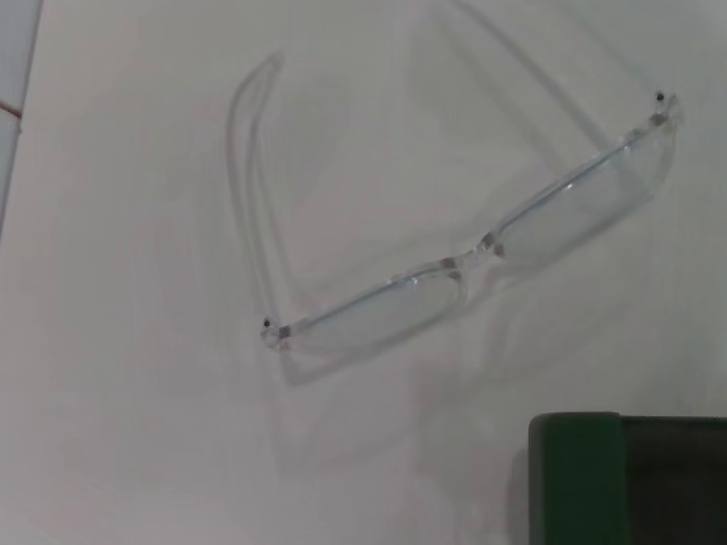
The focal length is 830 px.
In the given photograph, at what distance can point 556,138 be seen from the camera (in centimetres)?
29.7

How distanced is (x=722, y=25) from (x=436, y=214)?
0.377ft

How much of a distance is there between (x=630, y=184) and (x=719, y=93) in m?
0.040

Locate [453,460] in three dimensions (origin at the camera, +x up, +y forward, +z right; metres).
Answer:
(-0.064, 0.283, 0.031)

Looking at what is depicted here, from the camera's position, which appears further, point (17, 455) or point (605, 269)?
point (17, 455)

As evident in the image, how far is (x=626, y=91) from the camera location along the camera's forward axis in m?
0.290

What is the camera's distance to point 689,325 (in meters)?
0.260

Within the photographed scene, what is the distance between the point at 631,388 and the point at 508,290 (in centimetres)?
5.3

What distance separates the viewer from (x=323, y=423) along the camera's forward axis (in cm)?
30.6

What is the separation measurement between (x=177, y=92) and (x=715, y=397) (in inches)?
10.11

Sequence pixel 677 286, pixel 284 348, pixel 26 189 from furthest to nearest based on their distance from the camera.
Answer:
pixel 26 189
pixel 284 348
pixel 677 286

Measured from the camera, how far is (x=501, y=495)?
27.1cm

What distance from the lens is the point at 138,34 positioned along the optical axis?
397 mm

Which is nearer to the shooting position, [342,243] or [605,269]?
[605,269]

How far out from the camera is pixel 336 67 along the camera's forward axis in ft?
1.134

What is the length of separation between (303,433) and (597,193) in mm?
136

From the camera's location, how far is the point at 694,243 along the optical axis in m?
0.266

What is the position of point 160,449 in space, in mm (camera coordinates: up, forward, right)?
(-71, 333, -81)

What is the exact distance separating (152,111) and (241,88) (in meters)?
0.047

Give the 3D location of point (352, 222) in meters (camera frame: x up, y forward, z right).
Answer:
(0.019, 0.323, -0.004)

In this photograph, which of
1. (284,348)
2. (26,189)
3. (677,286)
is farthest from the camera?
(26,189)

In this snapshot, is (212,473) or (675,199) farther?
(212,473)

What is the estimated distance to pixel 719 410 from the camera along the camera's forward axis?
252mm
